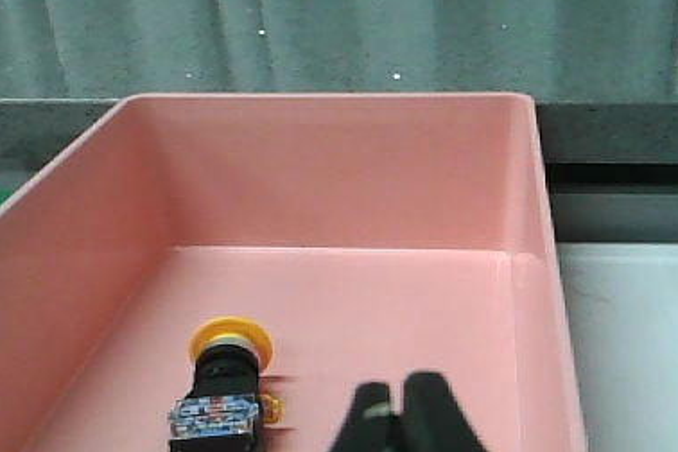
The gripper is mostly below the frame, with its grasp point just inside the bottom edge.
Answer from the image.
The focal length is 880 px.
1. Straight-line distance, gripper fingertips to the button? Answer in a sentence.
That's about 0.275 m.
